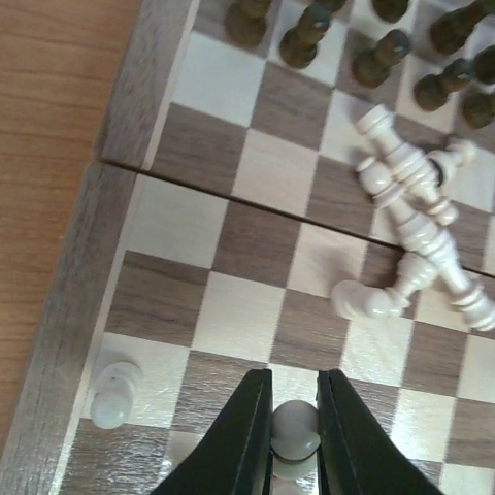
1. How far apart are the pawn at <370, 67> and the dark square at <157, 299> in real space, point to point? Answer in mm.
approx. 126 mm
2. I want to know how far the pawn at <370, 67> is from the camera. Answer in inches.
approx. 6.6 in
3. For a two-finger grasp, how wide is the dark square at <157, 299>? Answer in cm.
approx. 3.0 cm
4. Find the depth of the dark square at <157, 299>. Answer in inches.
approx. 5.7 in
